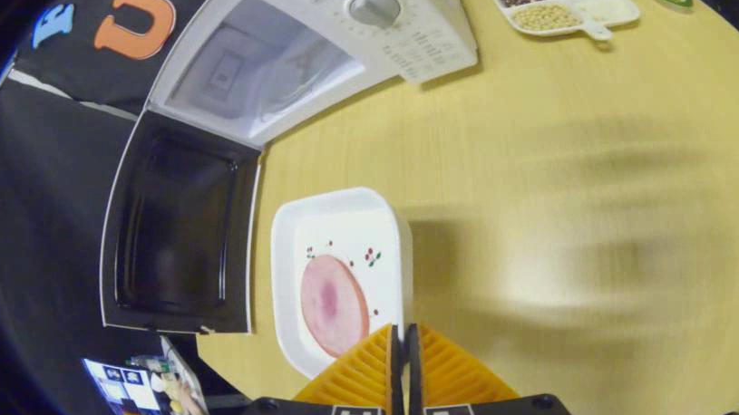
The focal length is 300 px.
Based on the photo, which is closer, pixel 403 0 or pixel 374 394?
pixel 374 394

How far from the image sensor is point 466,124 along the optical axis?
25.7cm

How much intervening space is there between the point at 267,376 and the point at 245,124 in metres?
0.496

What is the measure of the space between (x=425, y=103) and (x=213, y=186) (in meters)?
0.355

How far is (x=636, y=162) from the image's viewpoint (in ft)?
0.478

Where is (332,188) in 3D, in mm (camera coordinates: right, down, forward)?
(-47, -26, 362)

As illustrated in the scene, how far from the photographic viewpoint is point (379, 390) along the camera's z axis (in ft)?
0.278

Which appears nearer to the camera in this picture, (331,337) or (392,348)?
(392,348)

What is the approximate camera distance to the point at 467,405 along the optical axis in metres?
0.062

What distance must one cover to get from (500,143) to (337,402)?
243 millimetres

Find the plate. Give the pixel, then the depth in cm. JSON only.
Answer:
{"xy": [343, 224], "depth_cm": 21.6}

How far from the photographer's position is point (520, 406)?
55mm

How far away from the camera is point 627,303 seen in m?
0.132

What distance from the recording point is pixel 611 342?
0.429 ft

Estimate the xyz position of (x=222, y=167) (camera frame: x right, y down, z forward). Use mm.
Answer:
(-251, -77, 443)

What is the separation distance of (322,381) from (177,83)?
1.471 feet

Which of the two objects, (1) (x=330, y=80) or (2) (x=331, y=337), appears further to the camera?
(1) (x=330, y=80)

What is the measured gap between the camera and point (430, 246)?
25.5 centimetres
